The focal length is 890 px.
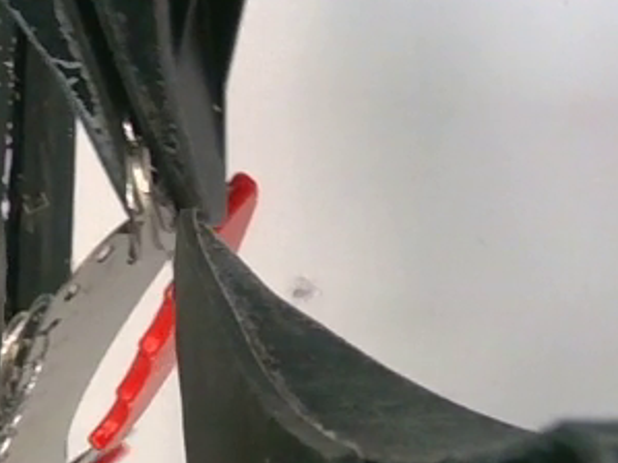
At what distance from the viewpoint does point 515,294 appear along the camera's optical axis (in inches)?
21.52

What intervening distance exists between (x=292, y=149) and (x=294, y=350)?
1.405ft

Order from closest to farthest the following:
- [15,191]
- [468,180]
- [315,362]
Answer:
[315,362], [15,191], [468,180]

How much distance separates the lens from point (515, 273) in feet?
1.80

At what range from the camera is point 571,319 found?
1.818 feet

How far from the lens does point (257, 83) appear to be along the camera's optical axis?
516 millimetres

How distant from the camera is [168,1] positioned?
161mm

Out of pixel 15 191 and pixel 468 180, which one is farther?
pixel 468 180

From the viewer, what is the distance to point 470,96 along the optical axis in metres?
0.55

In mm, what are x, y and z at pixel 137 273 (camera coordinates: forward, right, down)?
(182, -35, 9)

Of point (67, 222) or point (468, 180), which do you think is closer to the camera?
point (67, 222)

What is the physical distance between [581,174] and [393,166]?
0.11 meters

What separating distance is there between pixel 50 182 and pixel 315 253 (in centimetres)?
15.3

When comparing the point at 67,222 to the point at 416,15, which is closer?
the point at 67,222

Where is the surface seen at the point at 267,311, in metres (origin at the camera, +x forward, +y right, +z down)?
(0.105, -0.005, 0.009)

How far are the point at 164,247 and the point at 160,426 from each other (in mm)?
327

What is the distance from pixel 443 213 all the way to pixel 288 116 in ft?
0.34

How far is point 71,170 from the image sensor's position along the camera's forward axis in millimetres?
485

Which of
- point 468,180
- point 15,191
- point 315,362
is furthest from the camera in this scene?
point 468,180

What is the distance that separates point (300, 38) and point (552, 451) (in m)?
0.50

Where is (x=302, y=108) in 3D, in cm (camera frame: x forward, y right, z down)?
(52.2, -0.5, -7.1)

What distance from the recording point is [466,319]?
0.54 meters

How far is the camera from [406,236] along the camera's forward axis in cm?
53.2
